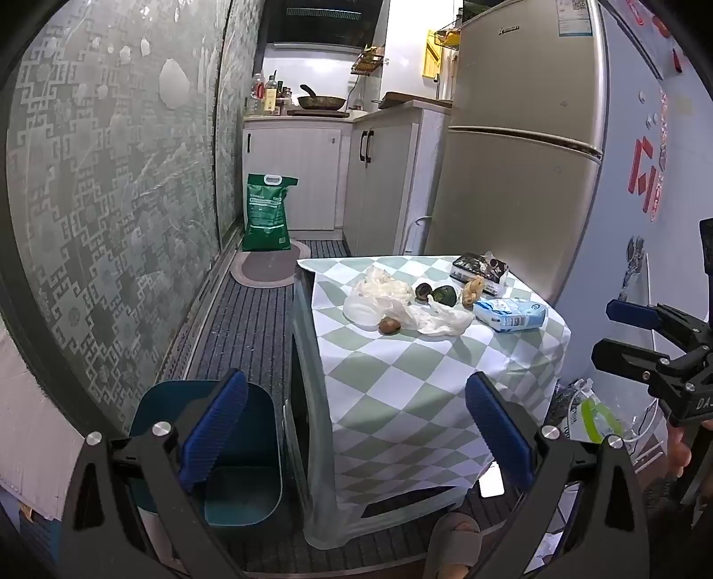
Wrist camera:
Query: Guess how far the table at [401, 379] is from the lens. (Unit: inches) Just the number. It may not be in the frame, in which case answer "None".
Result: 8.0
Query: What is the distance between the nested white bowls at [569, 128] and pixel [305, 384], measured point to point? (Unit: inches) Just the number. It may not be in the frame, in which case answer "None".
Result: None
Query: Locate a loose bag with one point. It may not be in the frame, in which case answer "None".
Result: [439, 321]
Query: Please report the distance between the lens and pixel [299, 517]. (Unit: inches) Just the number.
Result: 15.3
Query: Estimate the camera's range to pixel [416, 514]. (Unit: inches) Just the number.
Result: 12.9
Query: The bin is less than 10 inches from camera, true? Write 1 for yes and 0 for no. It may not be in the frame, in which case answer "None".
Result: 0
